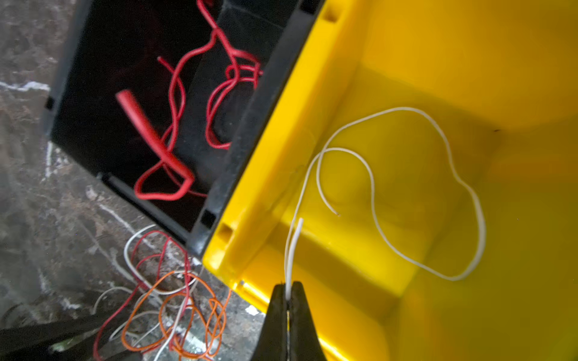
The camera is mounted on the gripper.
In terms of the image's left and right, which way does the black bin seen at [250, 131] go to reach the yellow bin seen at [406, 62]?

Right

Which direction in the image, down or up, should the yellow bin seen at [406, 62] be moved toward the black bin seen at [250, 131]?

Down

